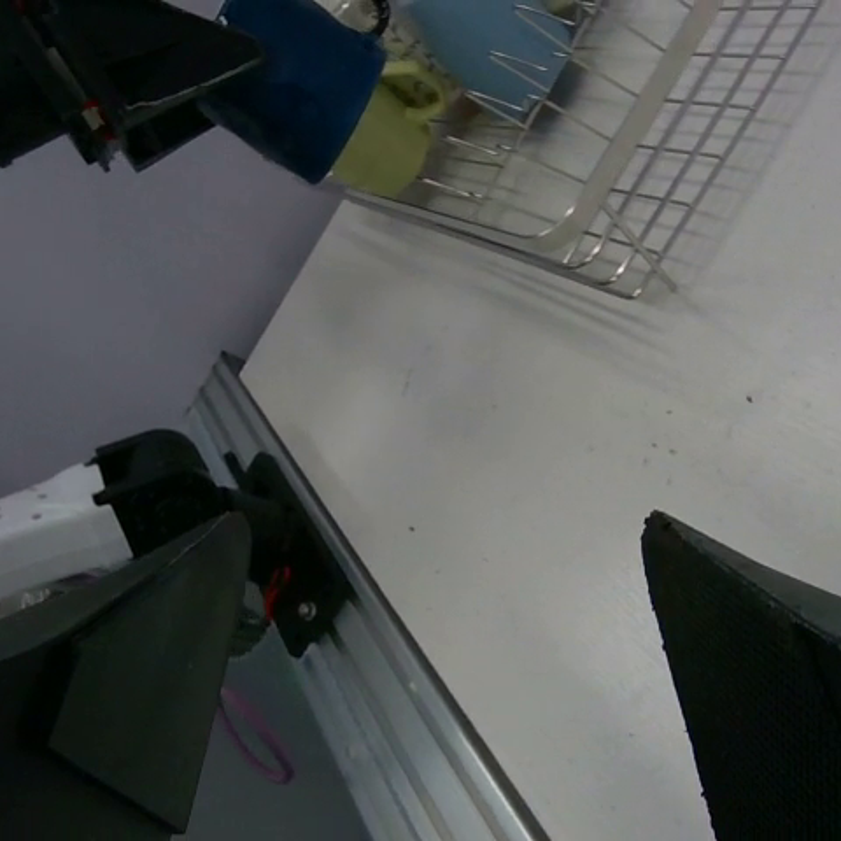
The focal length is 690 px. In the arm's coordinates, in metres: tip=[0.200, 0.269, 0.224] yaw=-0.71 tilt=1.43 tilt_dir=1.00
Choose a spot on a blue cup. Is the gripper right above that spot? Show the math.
Blue cup: pixel (296, 109)
Where the gripper would land: (794, 650)
Error right in the image ≈ -0.126 m
Error up in the image ≈ 0.269 m
Image right, in the arm's axes = (cos(yaw), sin(yaw)) = (cos(-0.71), sin(-0.71)) = (0.758, -0.652)
Image up, in the arm's axes = (-sin(yaw), cos(yaw)) = (0.652, 0.758)
Move = error right · image right + error up · image up = -0.126 · (0.758, -0.652) + 0.269 · (0.652, 0.758) = (0.080, 0.286) m
Goal = tip + move = (0.200, 0.269) + (0.080, 0.286) = (0.280, 0.555) m
Length of the move = √(0.080² + 0.286²) = 0.297 m
Lined up (within 0.02 m)? 0.297 ≥ 0.02, so no
